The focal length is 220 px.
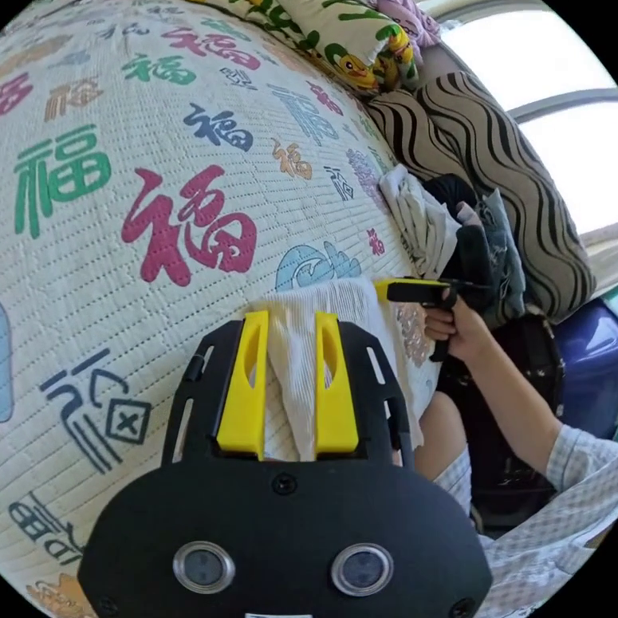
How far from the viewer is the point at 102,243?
12.1 centimetres

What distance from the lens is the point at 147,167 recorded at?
14.8 cm

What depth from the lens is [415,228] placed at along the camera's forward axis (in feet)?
1.595

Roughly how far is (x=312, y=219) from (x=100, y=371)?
0.922 ft

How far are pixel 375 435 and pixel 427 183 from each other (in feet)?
2.453

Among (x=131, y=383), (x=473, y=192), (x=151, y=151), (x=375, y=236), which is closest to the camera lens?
(x=131, y=383)

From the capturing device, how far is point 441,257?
1.619ft

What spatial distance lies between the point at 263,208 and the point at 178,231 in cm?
10.1

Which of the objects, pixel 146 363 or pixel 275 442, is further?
pixel 275 442

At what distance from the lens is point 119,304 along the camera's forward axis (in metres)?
0.126

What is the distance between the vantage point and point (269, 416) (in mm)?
192

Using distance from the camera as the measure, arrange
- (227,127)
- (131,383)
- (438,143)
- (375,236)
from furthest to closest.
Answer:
(438,143)
(375,236)
(227,127)
(131,383)

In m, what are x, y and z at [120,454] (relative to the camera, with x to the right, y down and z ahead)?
(-0.133, 0.106, 0.103)

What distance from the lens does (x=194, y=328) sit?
161 mm

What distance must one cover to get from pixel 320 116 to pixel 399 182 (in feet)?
0.888

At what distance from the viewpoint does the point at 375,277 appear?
0.366 m

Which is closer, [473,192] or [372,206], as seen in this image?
[372,206]

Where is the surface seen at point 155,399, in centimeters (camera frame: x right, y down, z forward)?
(-11.1, 6.7, 13.1)

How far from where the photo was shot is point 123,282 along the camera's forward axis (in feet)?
0.426

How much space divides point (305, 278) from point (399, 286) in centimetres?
15.4

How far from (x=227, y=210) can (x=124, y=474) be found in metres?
0.248

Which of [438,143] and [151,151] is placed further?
[438,143]

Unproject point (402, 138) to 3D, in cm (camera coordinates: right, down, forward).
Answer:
(39.1, -68.2, 70.5)
